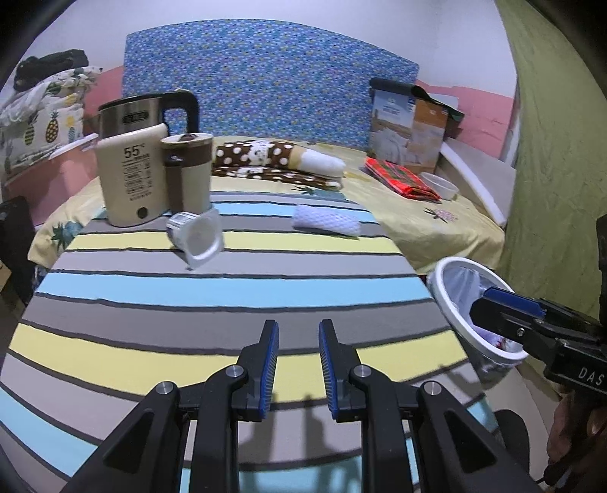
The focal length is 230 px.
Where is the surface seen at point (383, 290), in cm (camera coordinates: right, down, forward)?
(10.8, 3.3, 29.3)

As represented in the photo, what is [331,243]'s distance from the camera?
1.188ft

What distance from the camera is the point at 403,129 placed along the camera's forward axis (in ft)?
3.430

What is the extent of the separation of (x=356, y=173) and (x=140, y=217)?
92.6cm

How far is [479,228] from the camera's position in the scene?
0.782 m

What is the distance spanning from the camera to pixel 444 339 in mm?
239

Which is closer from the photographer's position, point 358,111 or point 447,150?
point 447,150

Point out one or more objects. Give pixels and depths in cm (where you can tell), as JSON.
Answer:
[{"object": "white foam net sleeve", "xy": [326, 221]}, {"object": "cream kettle", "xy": [130, 178], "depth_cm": 27.6}, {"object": "striped table", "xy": [227, 303], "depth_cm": 23.9}, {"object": "brown-and-cream jug", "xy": [187, 173], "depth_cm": 29.6}, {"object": "steel kettle", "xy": [143, 114], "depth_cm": 24.2}, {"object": "empty white yogurt cup", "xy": [197, 236], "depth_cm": 26.6}]

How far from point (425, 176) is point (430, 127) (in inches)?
11.94

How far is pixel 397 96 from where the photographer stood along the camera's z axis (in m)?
0.983

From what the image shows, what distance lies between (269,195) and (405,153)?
40.00 inches

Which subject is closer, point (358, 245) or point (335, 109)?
point (358, 245)

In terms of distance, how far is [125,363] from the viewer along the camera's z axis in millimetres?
156

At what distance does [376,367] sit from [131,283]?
291 mm

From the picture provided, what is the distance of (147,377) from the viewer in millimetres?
154

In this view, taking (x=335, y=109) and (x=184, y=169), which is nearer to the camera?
(x=184, y=169)

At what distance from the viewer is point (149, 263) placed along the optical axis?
26.2 cm

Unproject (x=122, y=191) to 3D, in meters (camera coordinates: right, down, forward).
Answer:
(-0.287, -0.119, 0.281)
